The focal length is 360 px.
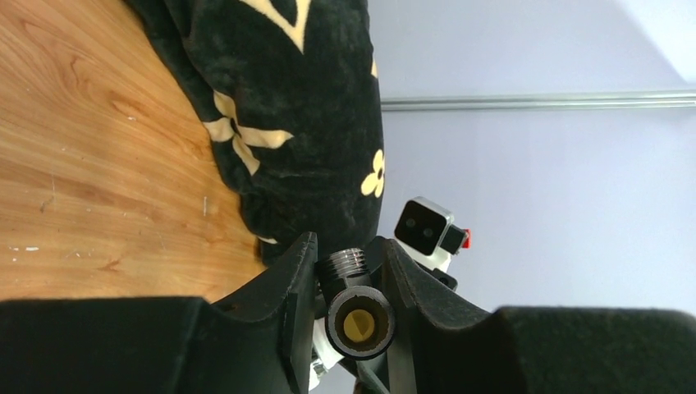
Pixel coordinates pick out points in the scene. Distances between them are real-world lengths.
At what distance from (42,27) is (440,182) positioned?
78.0cm

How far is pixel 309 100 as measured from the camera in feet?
1.43

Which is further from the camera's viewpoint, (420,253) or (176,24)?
(176,24)

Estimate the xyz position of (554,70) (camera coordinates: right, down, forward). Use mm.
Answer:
(478, -311, 837)

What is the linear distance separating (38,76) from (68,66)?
0.093 feet

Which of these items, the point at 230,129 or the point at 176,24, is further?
the point at 230,129

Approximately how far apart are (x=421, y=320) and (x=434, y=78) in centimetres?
90.6

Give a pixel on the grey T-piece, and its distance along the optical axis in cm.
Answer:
[359, 322], 11.3 cm

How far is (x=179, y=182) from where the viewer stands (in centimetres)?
43.2

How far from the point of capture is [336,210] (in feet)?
1.87

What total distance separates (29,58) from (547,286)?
91.2 cm

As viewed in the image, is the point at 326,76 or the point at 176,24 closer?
the point at 176,24

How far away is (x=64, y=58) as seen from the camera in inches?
11.46

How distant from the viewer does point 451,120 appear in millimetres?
935

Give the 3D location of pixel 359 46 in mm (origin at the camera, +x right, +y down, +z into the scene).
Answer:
(8, -208, 476)

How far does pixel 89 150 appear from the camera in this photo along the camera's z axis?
315mm

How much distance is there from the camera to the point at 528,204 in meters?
0.85

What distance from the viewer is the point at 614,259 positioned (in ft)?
2.57
